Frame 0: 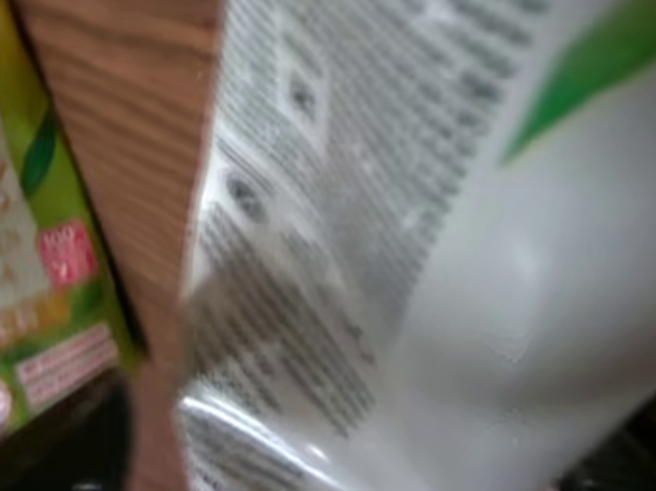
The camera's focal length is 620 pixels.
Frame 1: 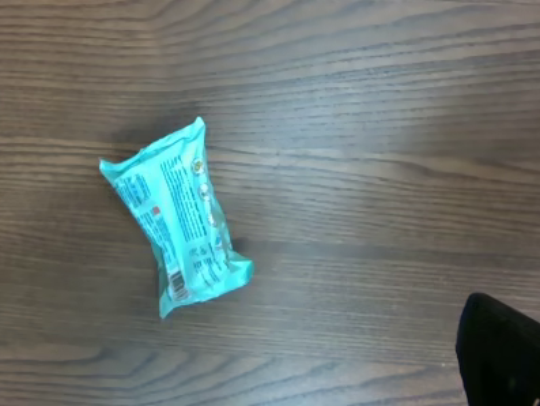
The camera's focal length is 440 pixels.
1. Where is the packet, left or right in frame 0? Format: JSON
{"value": "right"}
